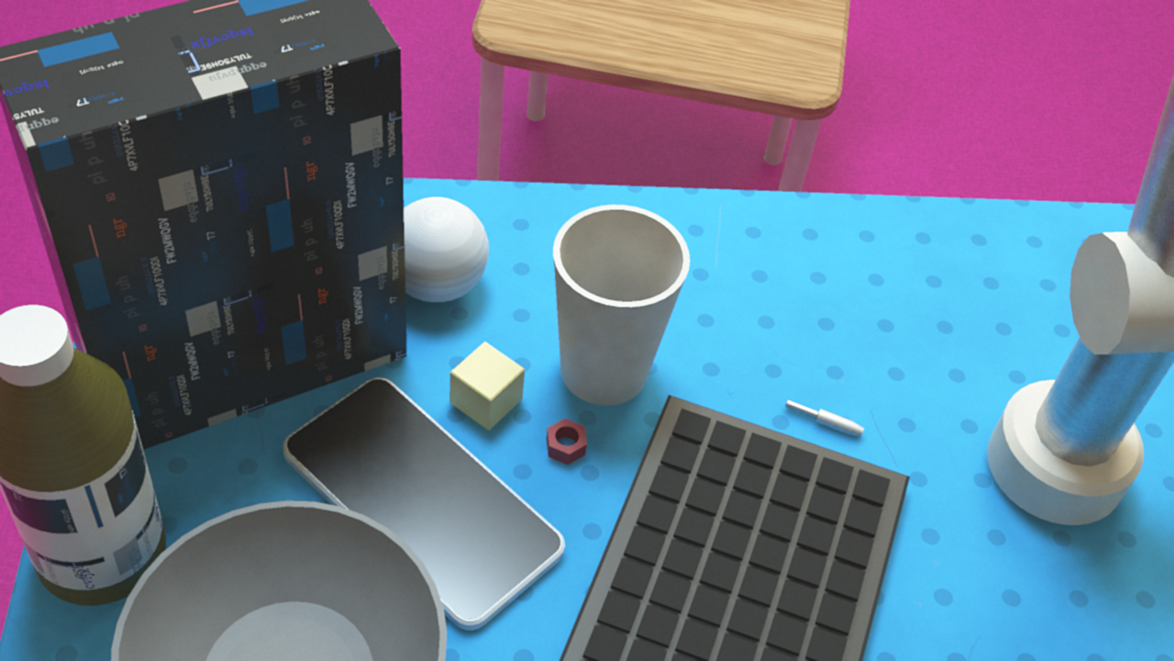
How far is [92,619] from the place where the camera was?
0.66 meters

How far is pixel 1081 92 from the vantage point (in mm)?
2420

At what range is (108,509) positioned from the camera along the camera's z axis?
61.1 cm

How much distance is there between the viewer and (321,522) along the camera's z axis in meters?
0.66

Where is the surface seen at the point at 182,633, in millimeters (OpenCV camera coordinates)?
(-181, 135, 639)

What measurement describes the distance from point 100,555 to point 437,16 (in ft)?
6.16

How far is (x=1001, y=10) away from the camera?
254.4 centimetres

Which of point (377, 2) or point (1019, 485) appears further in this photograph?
point (377, 2)

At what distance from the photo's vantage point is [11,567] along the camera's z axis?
169.9 cm

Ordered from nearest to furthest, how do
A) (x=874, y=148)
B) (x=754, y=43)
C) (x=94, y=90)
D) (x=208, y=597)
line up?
1. (x=94, y=90)
2. (x=208, y=597)
3. (x=754, y=43)
4. (x=874, y=148)

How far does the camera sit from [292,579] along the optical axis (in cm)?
66.5

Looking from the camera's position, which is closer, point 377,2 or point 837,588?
point 837,588

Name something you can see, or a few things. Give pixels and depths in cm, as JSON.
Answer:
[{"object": "plug", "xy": [828, 420], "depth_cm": 75.5}, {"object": "box", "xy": [219, 198], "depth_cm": 61.5}]

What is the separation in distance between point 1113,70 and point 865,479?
1974 millimetres

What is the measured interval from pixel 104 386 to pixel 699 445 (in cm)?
29.4

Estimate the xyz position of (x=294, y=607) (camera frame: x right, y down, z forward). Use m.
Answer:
(-0.135, 0.128, 0.663)

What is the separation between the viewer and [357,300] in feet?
2.33
